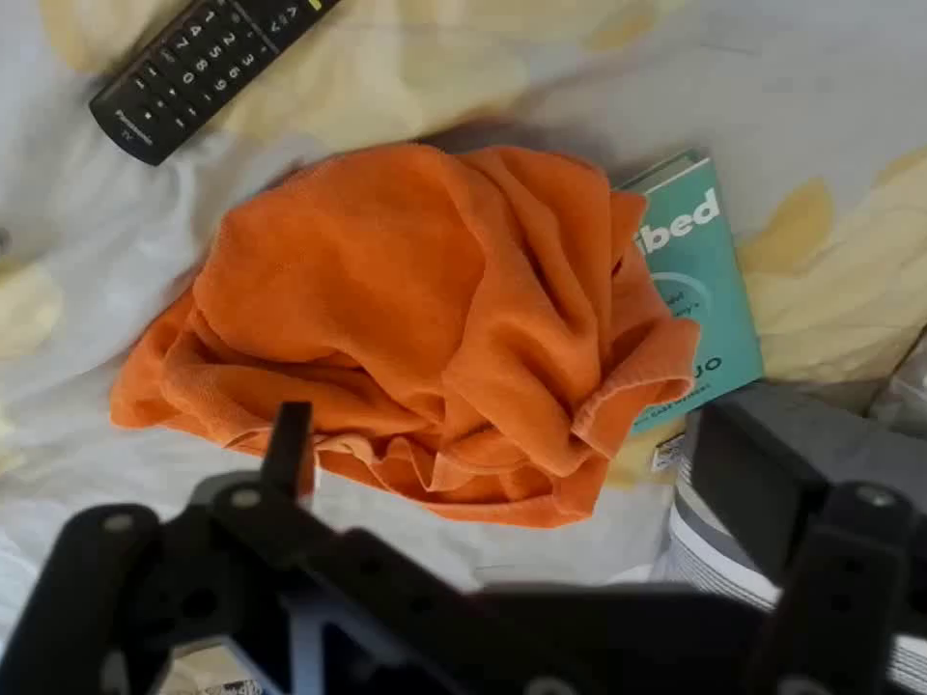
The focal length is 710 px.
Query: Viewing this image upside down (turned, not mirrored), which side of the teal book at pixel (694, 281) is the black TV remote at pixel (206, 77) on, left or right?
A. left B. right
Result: B. right
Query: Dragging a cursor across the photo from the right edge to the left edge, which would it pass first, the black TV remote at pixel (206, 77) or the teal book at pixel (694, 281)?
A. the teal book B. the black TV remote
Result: A. the teal book
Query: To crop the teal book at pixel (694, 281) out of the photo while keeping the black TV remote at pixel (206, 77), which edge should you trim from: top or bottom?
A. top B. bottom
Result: B. bottom
